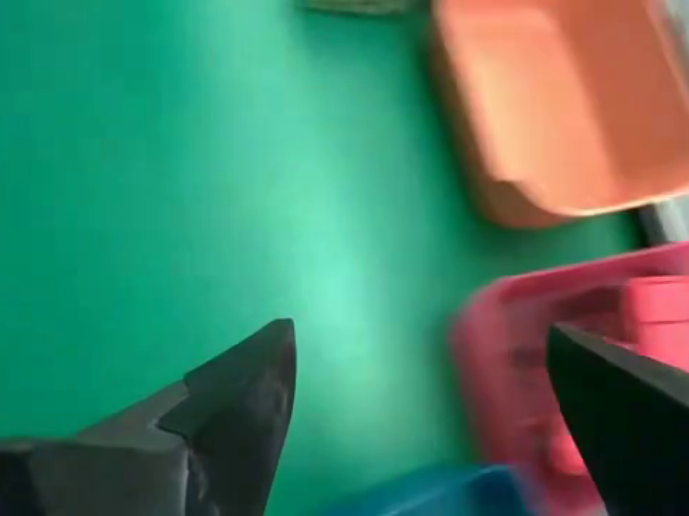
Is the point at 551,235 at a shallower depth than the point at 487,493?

nope

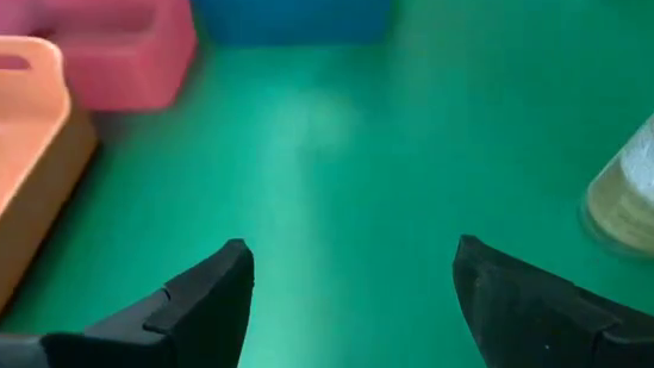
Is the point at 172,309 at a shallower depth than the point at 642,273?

yep

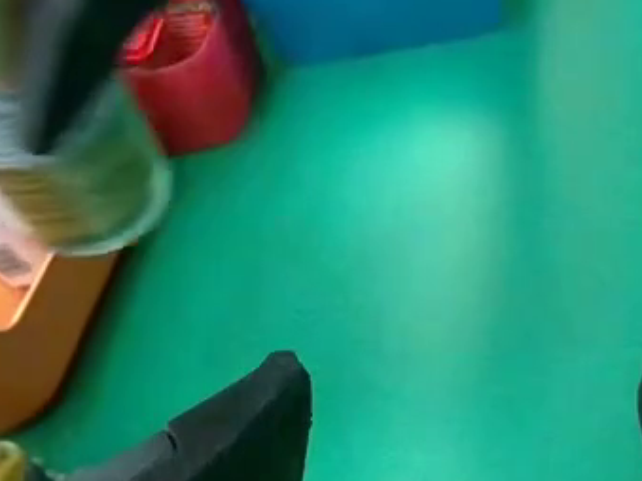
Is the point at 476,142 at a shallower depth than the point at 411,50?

yep

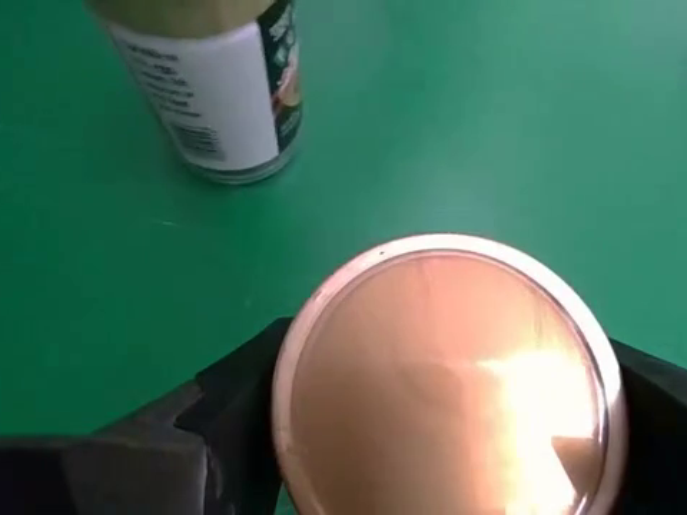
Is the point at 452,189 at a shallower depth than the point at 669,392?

nope

